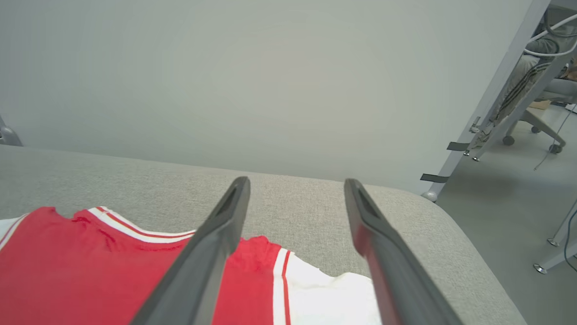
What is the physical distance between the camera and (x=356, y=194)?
97 millimetres

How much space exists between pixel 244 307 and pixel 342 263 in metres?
0.123

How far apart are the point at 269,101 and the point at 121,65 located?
32.3 cm

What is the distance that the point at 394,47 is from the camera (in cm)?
42.8

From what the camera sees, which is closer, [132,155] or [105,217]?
[105,217]

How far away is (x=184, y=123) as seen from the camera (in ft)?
1.824

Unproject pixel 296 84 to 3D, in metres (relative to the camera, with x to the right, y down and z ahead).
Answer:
(0.016, -0.159, 0.482)

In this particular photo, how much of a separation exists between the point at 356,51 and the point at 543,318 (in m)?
0.901

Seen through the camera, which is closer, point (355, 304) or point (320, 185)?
point (355, 304)

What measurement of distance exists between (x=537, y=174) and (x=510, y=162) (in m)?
0.140

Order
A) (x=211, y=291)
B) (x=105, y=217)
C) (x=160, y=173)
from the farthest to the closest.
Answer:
1. (x=160, y=173)
2. (x=105, y=217)
3. (x=211, y=291)

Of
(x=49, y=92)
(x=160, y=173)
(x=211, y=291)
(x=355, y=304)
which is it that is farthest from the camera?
(x=49, y=92)

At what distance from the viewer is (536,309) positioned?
25.56 inches

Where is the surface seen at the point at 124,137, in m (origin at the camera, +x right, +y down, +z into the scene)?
(-0.418, -0.064, 0.596)

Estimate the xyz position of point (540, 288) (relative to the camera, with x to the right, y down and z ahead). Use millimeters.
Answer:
(798, 398, 708)

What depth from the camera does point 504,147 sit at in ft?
5.119

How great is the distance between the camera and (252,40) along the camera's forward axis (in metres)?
0.442

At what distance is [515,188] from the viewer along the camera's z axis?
45.90 inches

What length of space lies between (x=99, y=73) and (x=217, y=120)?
0.276m

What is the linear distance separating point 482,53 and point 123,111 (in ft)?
2.490

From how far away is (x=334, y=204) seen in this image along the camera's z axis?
351mm

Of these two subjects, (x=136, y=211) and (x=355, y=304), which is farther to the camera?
(x=136, y=211)

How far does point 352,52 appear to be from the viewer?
0.439 metres
